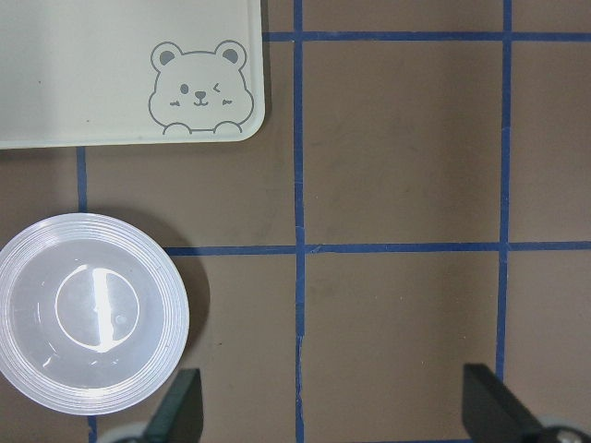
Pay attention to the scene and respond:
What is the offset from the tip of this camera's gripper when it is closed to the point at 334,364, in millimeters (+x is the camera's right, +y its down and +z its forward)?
(32, 111, 348)

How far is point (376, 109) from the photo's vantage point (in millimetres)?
488

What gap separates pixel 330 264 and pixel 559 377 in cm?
31.2

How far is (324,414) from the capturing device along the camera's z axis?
1.681 ft

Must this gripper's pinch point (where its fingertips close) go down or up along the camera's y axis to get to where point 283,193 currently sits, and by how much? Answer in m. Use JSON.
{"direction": "up", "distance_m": 0.090}

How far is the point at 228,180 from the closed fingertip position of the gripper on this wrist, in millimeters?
356

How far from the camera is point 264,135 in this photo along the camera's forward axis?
0.49m

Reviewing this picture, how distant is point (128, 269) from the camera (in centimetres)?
47.7

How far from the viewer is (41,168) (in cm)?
48.2

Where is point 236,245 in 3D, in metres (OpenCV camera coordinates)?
(-0.070, 0.028, 0.495)

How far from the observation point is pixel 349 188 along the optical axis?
1.619ft

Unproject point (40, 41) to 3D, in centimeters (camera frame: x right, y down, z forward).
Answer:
(-28.3, -19.8, 47.0)

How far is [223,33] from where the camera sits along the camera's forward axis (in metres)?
0.47

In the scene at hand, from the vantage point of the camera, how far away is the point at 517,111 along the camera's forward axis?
49.2 centimetres

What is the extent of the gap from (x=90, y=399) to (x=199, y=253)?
0.655 ft

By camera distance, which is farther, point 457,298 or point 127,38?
point 457,298

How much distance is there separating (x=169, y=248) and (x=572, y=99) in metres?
0.49

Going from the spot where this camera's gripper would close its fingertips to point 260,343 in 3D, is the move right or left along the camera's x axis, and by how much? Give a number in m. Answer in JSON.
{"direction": "left", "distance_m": 0.055}

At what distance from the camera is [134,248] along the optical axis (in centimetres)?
46.2

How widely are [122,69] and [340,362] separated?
41.6cm

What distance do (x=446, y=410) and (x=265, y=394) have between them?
21.8 centimetres

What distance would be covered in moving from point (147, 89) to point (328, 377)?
1.278 ft

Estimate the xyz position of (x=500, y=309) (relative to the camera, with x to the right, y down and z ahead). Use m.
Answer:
(0.240, 0.105, 0.509)
